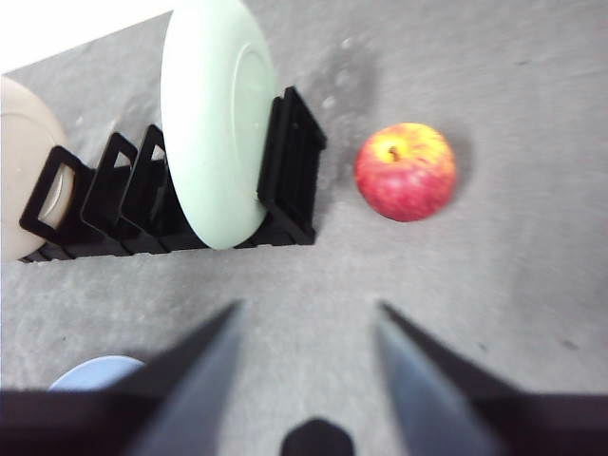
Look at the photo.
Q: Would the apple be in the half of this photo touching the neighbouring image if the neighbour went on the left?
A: No
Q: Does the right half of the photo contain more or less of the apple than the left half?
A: More
